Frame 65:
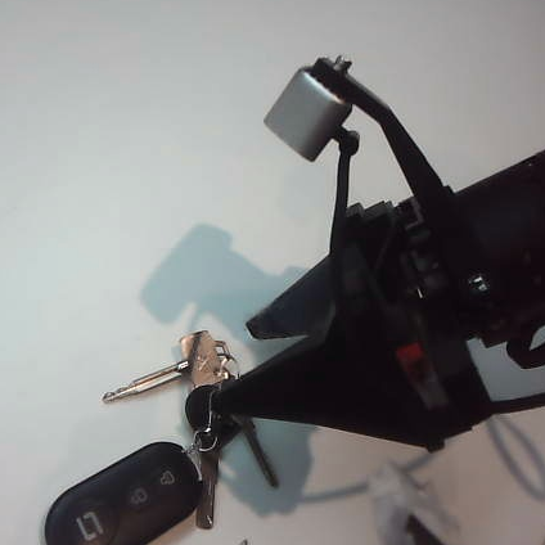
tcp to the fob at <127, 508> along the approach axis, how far 10.1 cm or so.
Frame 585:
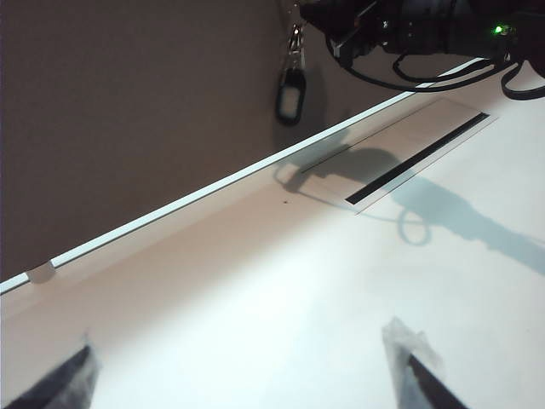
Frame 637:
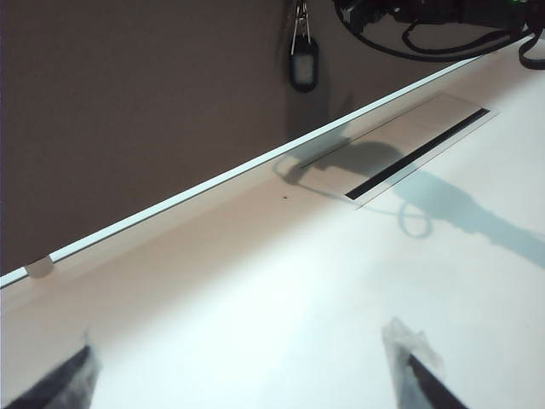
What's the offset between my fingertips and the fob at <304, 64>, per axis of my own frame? Travel 3.5 cm to the right, 0.0 cm up and 43.8 cm forward.
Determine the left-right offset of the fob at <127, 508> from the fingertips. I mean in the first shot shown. For the fob at <127, 508>: 2.6 cm to the left.
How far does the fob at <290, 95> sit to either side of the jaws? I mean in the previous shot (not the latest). Looks like 1.9 cm to the right.
